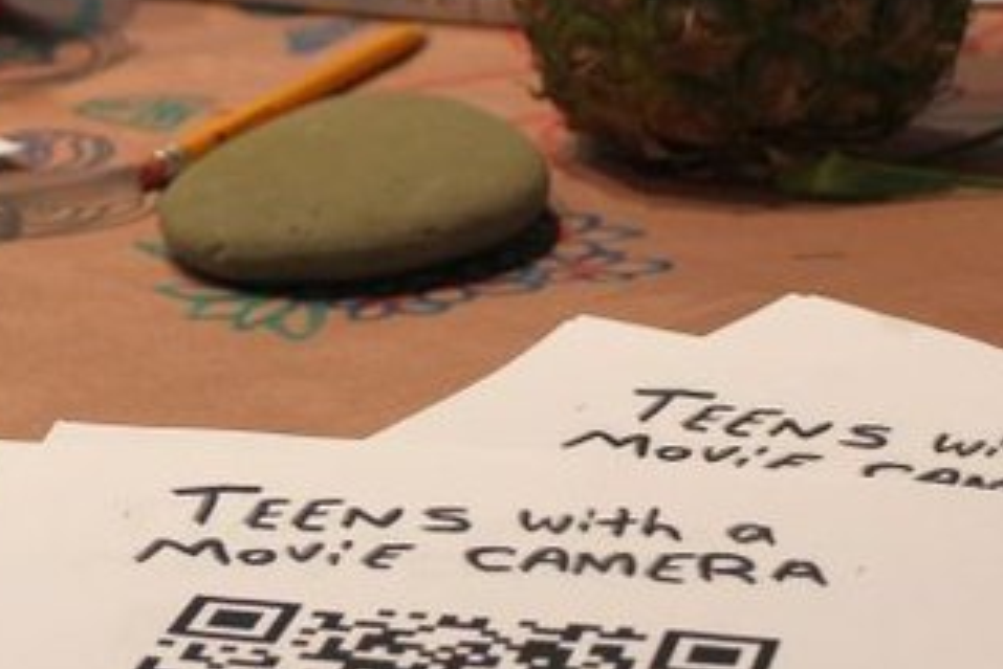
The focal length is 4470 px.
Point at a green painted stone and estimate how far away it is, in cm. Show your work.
Location: (353, 193)
Edge pixels: (161, 221), (545, 164)
Span in pixels = √((545 − 161)² + (221 − 164)²) = 388 px
Actual span ≈ 9.7 cm
Distance from the camera = focal length × actual span / span in pixels = 4470 × 9.7 / 388 = 111.8 cm
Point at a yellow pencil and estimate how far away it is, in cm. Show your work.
Location: (284, 98)
Edge pixels: (139, 174), (422, 26)
Span in pixels = √((422 − 139)² + (174 − 26)²) = 319 px
Actual span ≈ 8.8 cm
Distance from the camera = focal length × actual span / span in pixels = 4470 × 8.8 / 319 = 123.3 cm
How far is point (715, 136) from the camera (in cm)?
114.5
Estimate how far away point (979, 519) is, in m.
0.929
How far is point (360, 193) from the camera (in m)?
1.114
